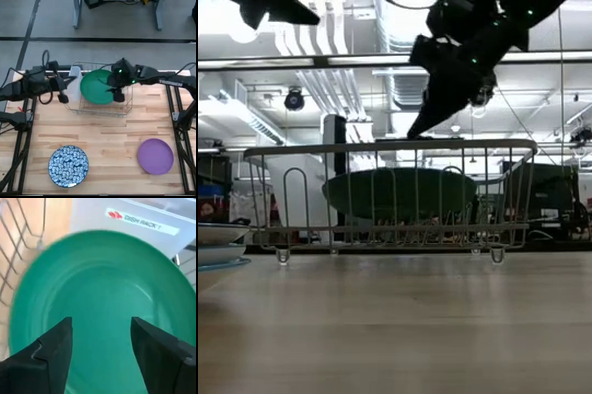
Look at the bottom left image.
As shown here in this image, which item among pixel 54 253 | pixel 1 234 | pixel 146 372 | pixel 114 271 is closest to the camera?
pixel 146 372

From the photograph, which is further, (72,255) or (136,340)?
(72,255)

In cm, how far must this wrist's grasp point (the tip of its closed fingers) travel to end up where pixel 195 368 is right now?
6.0

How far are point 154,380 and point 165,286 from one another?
0.182 meters

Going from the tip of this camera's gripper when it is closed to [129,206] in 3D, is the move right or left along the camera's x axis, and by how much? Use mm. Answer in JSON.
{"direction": "right", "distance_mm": 33}

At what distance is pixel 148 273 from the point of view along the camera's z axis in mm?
241

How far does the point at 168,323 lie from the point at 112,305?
3.04 inches

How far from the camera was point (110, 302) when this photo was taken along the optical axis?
228mm

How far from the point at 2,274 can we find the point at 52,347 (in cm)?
27.2

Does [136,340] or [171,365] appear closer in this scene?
[171,365]

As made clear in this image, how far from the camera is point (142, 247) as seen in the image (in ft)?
0.770

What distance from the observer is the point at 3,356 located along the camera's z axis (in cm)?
24.9

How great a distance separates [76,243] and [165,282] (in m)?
0.129

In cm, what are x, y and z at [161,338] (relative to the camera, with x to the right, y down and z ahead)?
(2.7, 1.8, 7.7)

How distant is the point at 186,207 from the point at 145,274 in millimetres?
109

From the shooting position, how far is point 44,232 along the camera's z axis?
13.41 inches

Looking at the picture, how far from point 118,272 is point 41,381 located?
7.77 inches

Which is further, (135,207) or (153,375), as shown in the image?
(135,207)

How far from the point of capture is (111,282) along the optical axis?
0.235m

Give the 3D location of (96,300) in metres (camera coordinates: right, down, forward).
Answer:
(-0.002, 0.006, 0.223)

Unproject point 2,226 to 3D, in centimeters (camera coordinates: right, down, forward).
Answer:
(-17.9, -13.1, 32.3)

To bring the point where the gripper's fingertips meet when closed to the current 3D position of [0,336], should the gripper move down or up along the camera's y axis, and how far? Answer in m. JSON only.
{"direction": "down", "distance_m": 0.043}

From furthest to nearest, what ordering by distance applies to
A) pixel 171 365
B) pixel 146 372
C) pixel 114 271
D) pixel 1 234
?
1. pixel 1 234
2. pixel 114 271
3. pixel 146 372
4. pixel 171 365

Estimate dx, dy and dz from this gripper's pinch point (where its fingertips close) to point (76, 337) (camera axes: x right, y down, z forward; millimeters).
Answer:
(-30, 28, 87)

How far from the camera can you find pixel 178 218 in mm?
237

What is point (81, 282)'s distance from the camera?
219 mm

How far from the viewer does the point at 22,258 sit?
1.019ft
